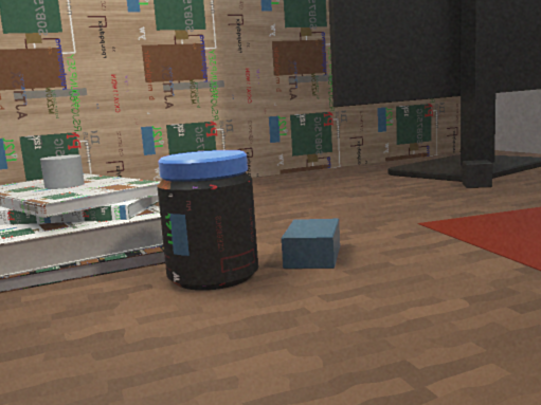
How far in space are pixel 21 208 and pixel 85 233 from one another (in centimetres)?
7.0

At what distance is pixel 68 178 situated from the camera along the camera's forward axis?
0.536m

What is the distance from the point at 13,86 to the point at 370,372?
737 millimetres

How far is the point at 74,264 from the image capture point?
0.454 m

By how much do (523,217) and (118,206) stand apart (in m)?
0.390

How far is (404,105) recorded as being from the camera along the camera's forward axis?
107.4cm

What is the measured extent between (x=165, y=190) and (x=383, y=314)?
17.2 centimetres

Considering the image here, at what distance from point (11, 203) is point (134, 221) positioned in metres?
0.119

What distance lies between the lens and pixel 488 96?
864mm

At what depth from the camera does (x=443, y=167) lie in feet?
2.863

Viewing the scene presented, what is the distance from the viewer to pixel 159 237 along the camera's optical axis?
1.632 ft

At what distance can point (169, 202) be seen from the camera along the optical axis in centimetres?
39.6

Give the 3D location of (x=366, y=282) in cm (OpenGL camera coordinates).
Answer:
(6.9, -5.8, -39.9)

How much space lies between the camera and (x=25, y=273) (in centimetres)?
43.9

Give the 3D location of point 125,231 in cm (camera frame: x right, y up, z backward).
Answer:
(-12.5, -2.5, -48.1)

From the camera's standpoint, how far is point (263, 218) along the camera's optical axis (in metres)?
0.638

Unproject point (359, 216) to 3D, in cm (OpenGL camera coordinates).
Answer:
(9.8, -1.5, -61.6)
